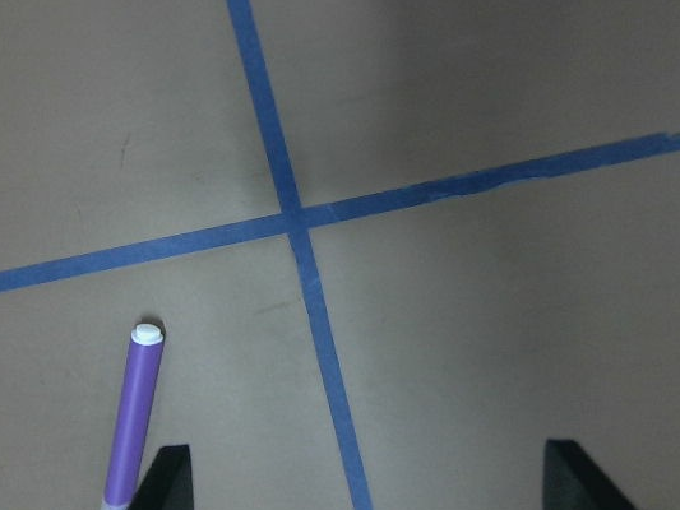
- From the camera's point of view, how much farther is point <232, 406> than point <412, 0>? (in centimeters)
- 4.6 centimetres.
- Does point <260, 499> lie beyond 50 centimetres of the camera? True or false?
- False.
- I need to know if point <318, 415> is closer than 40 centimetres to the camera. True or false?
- True.
